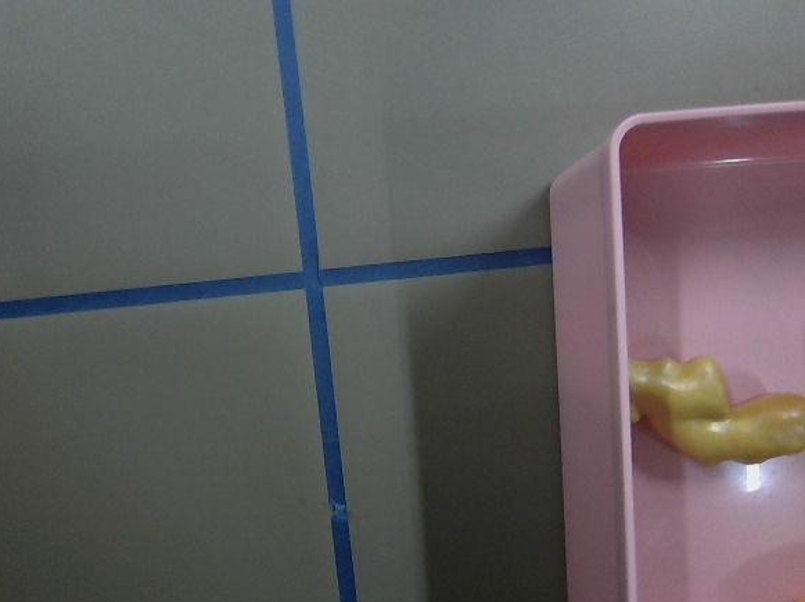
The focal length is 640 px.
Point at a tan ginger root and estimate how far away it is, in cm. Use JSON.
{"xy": [680, 397], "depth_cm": 33.8}
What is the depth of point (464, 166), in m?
0.354
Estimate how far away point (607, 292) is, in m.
0.272
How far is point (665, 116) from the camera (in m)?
0.258
